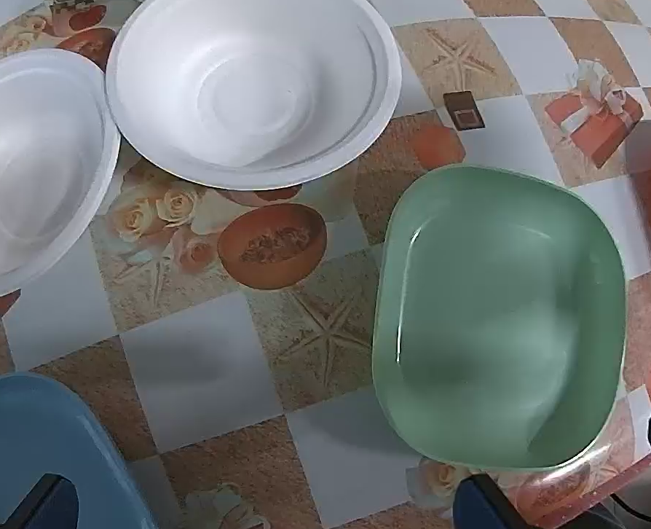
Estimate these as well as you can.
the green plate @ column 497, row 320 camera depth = 23 centimeters
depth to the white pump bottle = no white pump bottle in view
